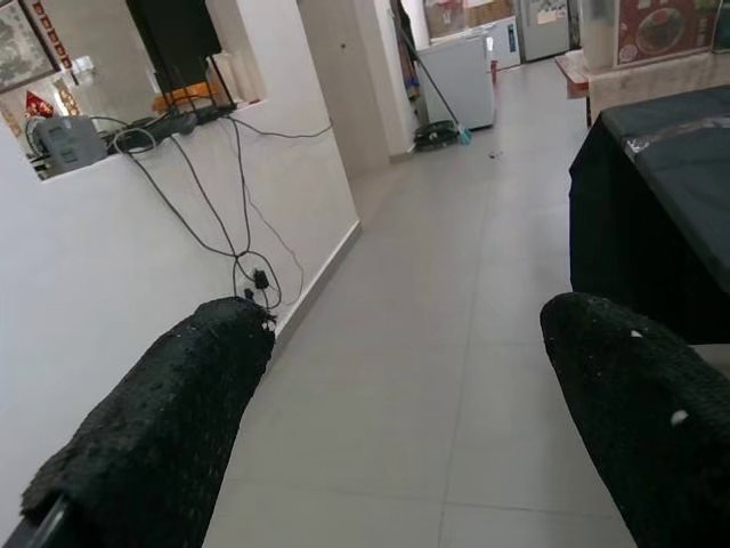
<question>The point at (496, 529) vs the point at (186, 528): how much deeper into the scene is the first in mm? Leave out the unit.</question>
<answer>854</answer>
<question>how far away is the point at (609, 86) from the point at (599, 219)
Report lengths in mm. Leave out the unit.</question>
<answer>357</answer>
<question>Looking at this photo, would you say the point at (236, 281) is nearer to the camera than the point at (155, 129)? Return a boolean.</question>
<answer>false</answer>
<question>Depth estimate for the point at (599, 219), please. Report lengths in mm. Leave out the unit.</question>
<answer>938</answer>
